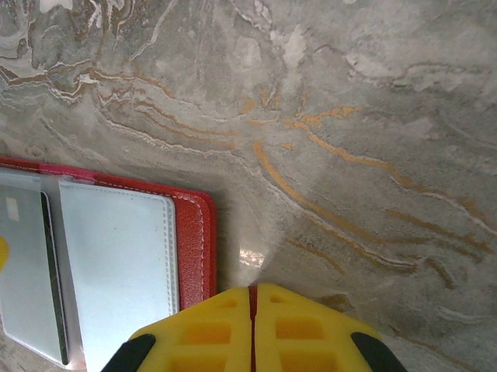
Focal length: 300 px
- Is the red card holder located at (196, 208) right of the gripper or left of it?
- Left
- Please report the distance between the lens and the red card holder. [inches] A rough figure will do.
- About 4in
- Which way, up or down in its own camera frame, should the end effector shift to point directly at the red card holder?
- Up
